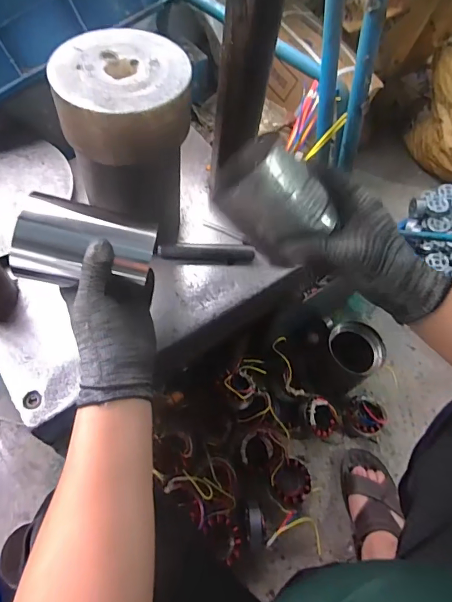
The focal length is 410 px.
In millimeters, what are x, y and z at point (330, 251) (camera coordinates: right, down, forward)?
(85, -42, 342)

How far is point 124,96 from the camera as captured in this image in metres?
0.39

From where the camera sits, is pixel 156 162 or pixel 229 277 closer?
pixel 156 162

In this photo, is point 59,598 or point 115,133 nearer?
point 59,598

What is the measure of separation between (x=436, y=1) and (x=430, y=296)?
1.00 metres

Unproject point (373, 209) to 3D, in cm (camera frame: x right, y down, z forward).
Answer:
(12.7, -8.1, 36.1)

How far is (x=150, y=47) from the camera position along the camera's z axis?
1.429ft

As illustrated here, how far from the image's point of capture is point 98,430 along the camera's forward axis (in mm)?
364

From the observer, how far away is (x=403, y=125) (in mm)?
1434

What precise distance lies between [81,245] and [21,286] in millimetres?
231

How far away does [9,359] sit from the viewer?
514mm

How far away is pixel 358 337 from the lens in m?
0.93

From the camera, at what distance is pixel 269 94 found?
3.591 ft

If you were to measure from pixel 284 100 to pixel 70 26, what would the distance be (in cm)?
64.0

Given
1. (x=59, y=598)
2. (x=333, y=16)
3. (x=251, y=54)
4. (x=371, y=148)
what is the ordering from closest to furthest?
(x=59, y=598) → (x=251, y=54) → (x=333, y=16) → (x=371, y=148)

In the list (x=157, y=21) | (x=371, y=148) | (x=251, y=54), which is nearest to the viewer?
(x=251, y=54)

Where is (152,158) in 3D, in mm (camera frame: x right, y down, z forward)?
(-84, -164, 460)

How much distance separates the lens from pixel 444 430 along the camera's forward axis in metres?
0.54

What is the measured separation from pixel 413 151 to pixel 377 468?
105.2cm

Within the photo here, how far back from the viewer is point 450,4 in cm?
97.5

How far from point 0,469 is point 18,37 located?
81.2 cm

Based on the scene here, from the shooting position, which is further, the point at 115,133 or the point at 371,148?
the point at 371,148

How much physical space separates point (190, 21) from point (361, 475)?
1.10m
